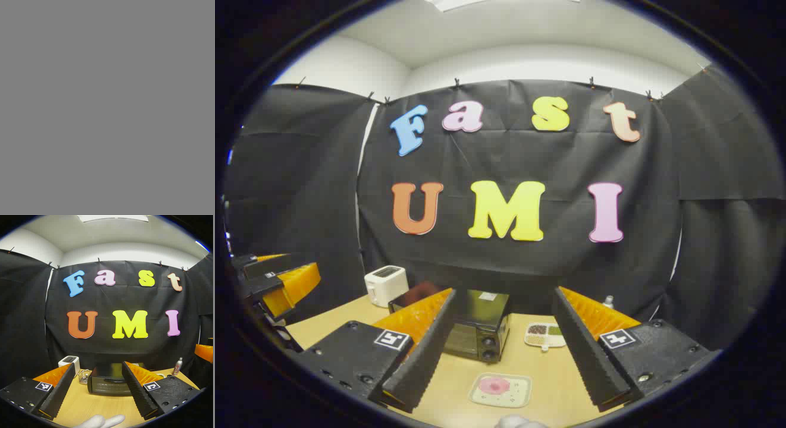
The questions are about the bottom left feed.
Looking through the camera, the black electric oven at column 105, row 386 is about 36.6 cm away.
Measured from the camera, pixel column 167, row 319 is 76.7 cm away.
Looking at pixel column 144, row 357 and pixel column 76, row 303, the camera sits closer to pixel column 144, row 357.
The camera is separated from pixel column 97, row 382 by 36.7 cm.
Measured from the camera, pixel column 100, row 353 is 79.6 cm away.
